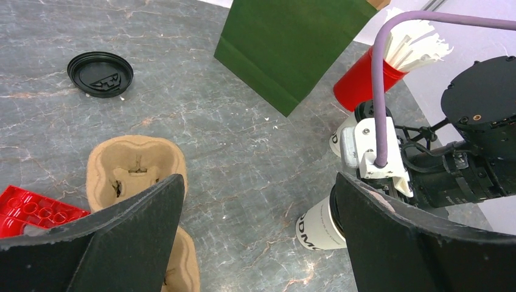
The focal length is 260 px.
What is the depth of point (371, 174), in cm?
20.7
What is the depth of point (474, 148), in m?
0.199
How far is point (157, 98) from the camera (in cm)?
46.0
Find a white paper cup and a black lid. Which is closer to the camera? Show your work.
White paper cup: at (319, 235), depth ≈ 38.2 cm
Black lid: at (101, 73), depth ≈ 43.3 cm
Depths: 38.2 < 43.3
Closer to the camera: white paper cup
